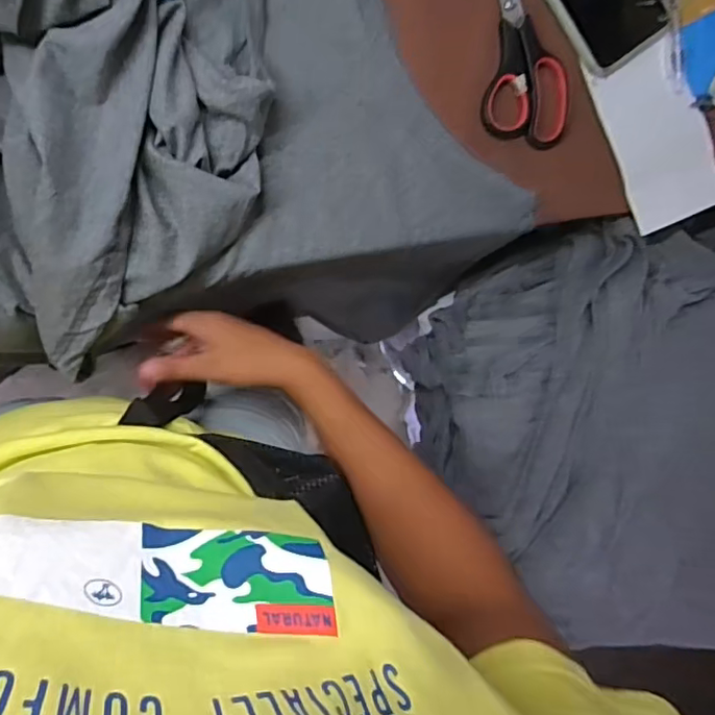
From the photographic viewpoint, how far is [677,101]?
0.526 meters

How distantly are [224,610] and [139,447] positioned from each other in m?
0.135

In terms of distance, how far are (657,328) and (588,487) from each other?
14.9cm

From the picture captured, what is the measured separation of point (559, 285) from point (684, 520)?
0.831 feet

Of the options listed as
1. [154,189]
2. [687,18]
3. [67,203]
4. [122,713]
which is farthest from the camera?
[687,18]

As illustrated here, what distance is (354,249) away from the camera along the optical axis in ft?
1.540

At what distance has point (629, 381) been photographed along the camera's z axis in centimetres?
56.3

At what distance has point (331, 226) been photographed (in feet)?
1.500

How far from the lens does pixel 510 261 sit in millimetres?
615

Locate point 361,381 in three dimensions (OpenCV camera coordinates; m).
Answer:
(-0.001, 0.049, 1.328)

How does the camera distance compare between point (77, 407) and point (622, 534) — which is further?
point (622, 534)

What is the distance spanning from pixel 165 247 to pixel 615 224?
0.384 m

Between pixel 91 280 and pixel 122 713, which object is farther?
pixel 91 280

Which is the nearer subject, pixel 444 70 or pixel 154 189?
pixel 154 189

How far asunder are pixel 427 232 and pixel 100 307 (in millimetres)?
255

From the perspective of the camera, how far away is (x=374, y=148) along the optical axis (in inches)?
17.90

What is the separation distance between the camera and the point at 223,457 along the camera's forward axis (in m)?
0.356

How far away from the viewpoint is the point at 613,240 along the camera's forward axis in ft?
1.825

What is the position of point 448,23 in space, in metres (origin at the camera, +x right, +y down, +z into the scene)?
(0.068, -0.259, 0.463)

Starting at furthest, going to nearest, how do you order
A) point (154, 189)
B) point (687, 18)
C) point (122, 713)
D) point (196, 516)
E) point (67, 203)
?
1. point (687, 18)
2. point (154, 189)
3. point (67, 203)
4. point (196, 516)
5. point (122, 713)

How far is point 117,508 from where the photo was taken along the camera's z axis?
0.237 m

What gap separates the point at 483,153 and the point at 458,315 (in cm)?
16.3

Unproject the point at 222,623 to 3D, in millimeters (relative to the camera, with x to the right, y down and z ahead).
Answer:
(-50, 95, 216)
